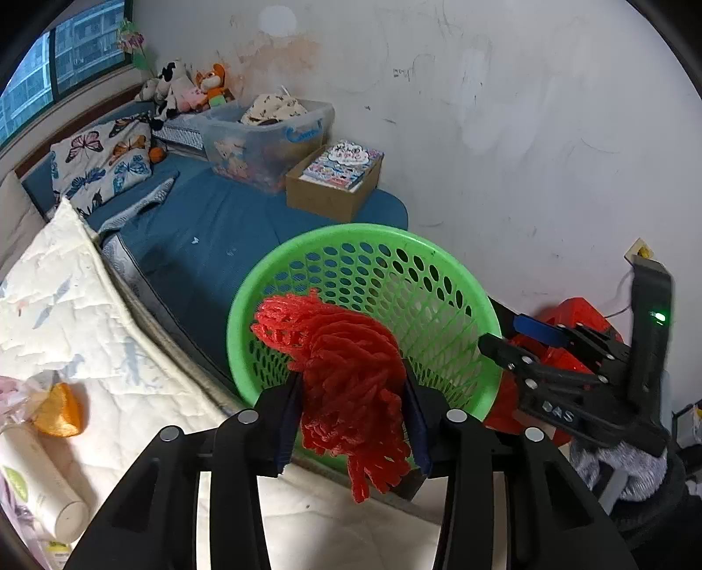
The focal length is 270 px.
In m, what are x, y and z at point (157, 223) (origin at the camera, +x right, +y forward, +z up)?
(-0.618, 0.684, 0.241)

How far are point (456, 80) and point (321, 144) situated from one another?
1.603ft

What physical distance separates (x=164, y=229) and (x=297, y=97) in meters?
0.648

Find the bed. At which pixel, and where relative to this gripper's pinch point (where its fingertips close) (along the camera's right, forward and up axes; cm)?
(131, 386), offset (-16.7, 1.8, -3.2)

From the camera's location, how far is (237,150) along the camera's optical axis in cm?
70.4

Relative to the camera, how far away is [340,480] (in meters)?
0.143

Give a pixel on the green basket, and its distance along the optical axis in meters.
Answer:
(455, 272), 0.301 meters

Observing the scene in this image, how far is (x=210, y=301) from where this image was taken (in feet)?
1.826

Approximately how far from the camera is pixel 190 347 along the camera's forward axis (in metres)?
0.494

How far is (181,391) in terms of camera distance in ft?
0.515

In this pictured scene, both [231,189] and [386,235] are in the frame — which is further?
[231,189]

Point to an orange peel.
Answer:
[59, 411]

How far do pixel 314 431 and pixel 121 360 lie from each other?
18.0 cm

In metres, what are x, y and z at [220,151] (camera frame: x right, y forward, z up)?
(-0.440, 0.747, 0.500)

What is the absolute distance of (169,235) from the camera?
0.659 metres

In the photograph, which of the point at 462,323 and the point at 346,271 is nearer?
the point at 462,323

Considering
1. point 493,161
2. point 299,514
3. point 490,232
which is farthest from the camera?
point 490,232

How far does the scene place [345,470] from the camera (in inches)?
6.52

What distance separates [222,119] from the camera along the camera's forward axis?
711 millimetres

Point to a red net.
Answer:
[351,376]

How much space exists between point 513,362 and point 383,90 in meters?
0.805
